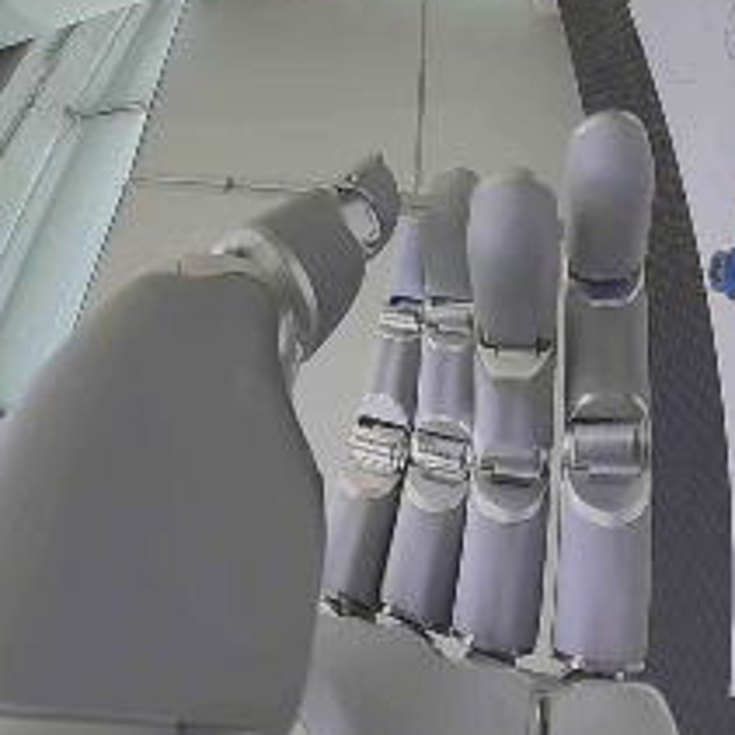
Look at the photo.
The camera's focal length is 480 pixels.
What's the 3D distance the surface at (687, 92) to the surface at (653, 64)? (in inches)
Around 2.4 inches
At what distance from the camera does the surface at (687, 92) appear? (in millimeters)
Around 245 millimeters
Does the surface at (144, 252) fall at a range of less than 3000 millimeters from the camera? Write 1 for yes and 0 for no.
1
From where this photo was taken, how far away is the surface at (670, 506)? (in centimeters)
Around 29.3 centimeters
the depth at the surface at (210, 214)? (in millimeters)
Around 1279 millimeters
